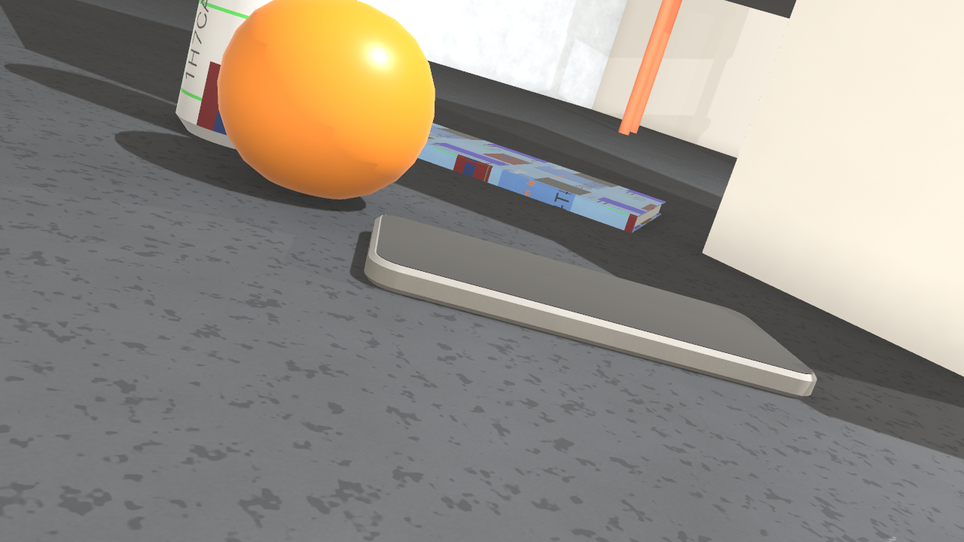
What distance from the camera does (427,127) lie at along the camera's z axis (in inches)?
12.87

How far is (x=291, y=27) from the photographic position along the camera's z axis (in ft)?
0.97

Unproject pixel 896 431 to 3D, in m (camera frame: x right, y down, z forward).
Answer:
(0.127, 0.049, 0.261)

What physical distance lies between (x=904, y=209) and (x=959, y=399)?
4.47 inches

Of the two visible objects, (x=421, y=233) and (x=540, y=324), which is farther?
(x=421, y=233)

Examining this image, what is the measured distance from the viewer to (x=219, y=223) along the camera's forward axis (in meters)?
0.26

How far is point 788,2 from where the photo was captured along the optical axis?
215.0 centimetres

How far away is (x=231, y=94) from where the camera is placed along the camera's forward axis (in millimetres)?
303

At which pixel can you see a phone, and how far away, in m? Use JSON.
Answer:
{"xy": [579, 305], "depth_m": 0.260}

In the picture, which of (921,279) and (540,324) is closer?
(540,324)

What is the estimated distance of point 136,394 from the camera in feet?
0.47

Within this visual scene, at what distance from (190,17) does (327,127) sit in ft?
3.76

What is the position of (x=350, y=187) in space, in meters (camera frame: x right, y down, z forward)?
(-0.049, -0.031, 0.318)

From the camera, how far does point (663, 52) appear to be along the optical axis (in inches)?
97.24

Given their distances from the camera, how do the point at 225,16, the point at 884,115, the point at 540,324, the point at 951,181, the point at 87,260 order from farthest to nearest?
1. the point at 884,115
2. the point at 951,181
3. the point at 225,16
4. the point at 540,324
5. the point at 87,260

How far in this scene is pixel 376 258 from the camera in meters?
0.24

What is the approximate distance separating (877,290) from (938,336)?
1.47 inches

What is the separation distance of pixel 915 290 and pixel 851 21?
14.7cm
